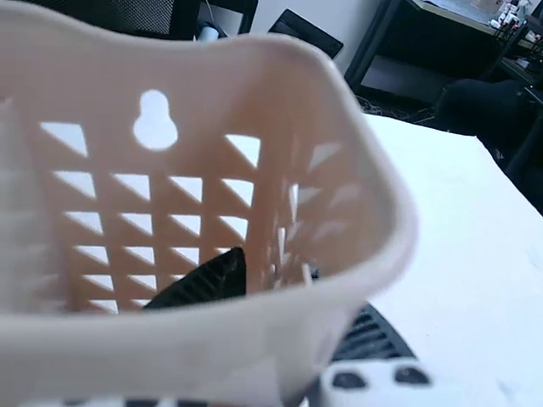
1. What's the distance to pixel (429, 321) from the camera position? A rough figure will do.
0.27 m
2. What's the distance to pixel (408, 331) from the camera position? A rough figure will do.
0.26 m
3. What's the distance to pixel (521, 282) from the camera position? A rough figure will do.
0.32 m
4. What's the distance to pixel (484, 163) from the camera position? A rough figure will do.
0.44 m
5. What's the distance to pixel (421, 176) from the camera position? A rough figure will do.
0.38 m
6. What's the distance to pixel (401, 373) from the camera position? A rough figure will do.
0.08 m
